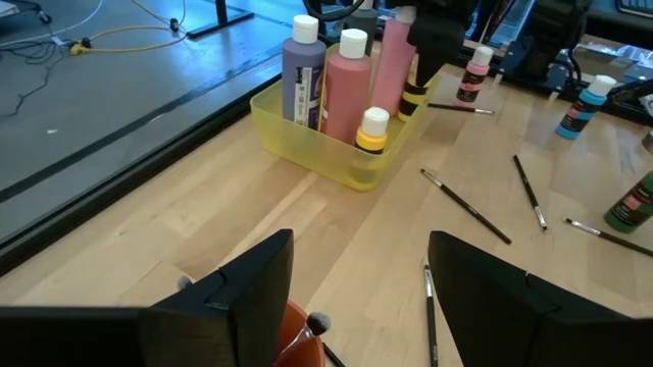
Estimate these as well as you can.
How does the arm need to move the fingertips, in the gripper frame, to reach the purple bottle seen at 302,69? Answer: The fingertips need to go 4.1 cm to the left, 5.3 cm up and 29.3 cm forward.
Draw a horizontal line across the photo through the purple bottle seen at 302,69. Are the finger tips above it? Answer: No.
